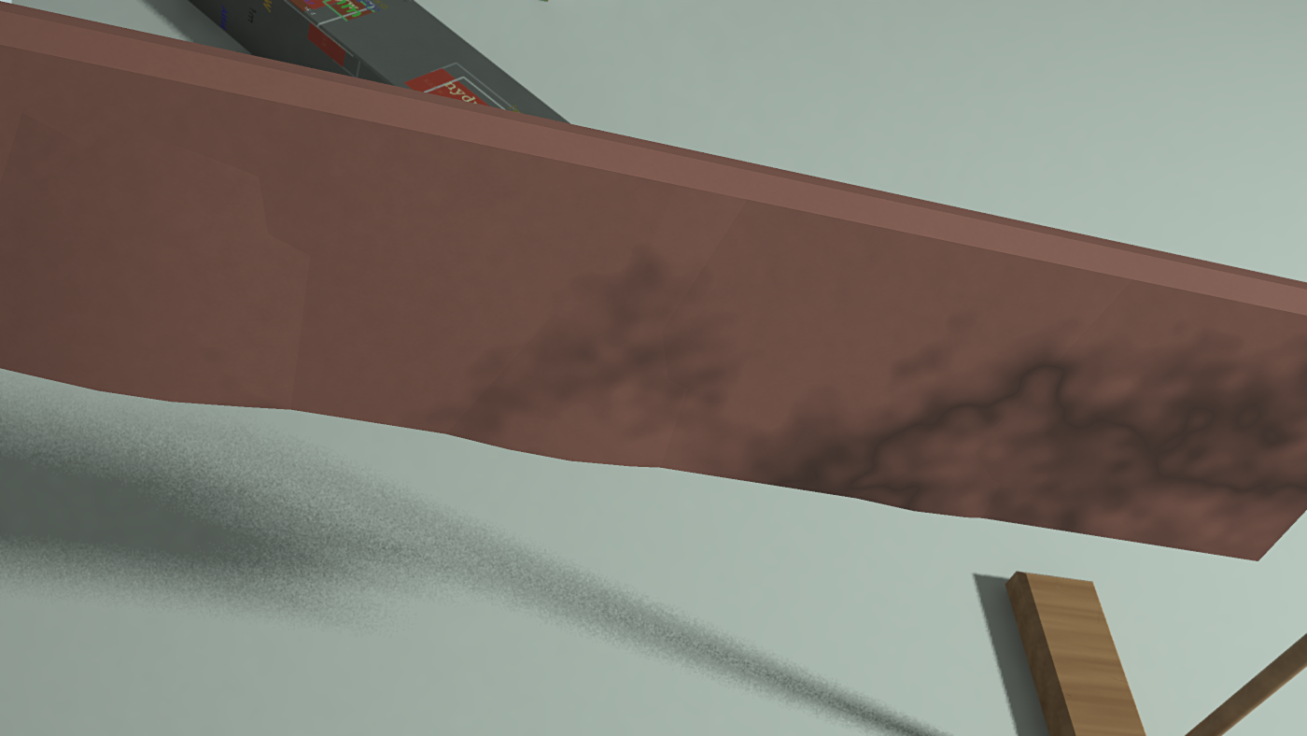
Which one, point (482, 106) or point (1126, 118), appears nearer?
point (482, 106)

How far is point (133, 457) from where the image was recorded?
15.34 inches

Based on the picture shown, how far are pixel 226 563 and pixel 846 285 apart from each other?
0.725ft

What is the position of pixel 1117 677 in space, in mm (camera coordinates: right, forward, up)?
(149, 433, -100)

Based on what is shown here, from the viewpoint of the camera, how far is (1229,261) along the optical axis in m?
0.658

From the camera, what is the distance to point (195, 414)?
40.7cm

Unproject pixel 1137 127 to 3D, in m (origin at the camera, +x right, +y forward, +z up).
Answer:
(0.261, 0.724, 0.130)

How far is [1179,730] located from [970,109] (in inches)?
13.63

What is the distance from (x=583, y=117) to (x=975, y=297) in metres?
0.361

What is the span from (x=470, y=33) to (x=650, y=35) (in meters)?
0.092

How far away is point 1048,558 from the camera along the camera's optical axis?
478mm

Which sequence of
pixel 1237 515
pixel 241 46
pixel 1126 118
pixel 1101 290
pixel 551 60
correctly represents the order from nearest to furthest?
pixel 1101 290 → pixel 1237 515 → pixel 241 46 → pixel 551 60 → pixel 1126 118

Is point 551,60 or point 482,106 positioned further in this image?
point 551,60

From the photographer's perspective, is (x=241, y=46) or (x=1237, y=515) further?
(x=241, y=46)

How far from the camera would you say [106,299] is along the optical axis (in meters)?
0.219

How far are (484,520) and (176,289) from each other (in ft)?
0.670

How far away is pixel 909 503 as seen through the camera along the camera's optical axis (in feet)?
0.896

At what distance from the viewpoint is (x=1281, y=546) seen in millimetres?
522

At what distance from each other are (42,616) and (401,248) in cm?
19.5

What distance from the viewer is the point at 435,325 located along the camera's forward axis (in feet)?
0.756

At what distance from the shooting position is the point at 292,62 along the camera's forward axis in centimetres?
51.7

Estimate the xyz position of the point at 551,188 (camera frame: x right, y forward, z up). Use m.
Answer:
(-0.016, 0.212, 0.028)

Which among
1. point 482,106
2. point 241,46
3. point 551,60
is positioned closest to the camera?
point 482,106
